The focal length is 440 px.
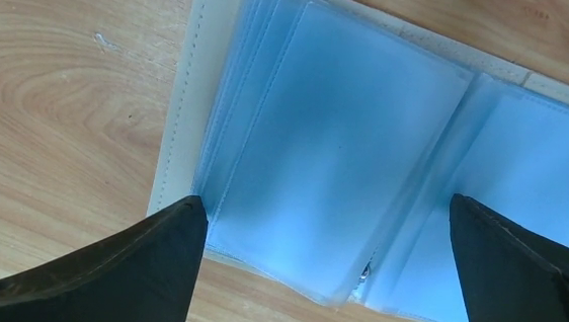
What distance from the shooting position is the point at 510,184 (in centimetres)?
13.6

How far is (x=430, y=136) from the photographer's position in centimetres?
13.2

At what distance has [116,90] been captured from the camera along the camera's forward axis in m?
0.145

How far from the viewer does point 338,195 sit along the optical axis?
14.3cm

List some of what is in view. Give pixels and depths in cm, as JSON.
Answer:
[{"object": "card holder", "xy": [357, 147], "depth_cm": 13.5}]

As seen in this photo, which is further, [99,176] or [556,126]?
[99,176]

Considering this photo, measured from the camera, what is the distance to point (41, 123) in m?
0.152

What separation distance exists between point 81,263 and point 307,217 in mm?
74

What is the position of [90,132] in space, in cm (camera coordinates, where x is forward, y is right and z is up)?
(15.2, -6.4, 1.0)

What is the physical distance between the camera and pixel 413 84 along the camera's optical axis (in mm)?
125

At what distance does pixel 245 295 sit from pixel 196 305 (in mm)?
21

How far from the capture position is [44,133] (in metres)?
0.154

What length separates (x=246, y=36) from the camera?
126mm

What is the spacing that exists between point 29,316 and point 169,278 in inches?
2.17

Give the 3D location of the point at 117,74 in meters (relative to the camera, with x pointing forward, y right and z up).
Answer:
(0.142, -0.052, 0.027)

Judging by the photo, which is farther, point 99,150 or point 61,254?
point 61,254

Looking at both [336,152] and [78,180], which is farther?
[78,180]

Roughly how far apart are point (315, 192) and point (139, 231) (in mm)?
56
